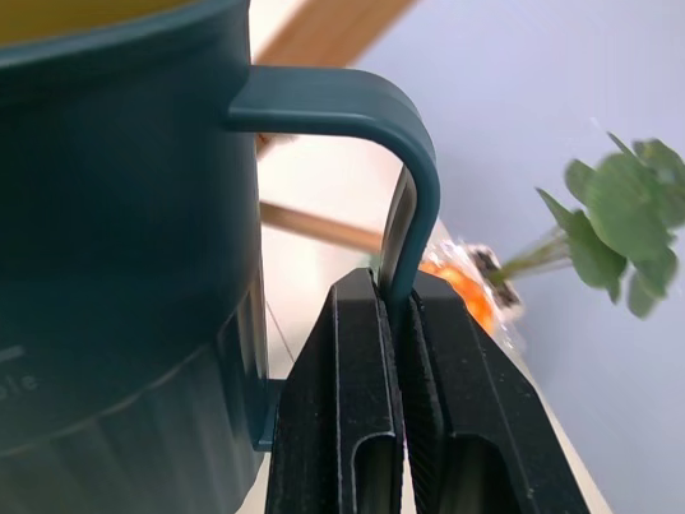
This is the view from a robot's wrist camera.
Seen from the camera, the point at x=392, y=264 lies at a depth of 7.8 centimeters.
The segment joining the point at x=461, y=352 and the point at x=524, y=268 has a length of 39.8 centimeters.
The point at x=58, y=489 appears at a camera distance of 8.3 centimeters.
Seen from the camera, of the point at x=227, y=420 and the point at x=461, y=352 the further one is the point at x=227, y=420.
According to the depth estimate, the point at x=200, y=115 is 6.4 centimeters from the camera.
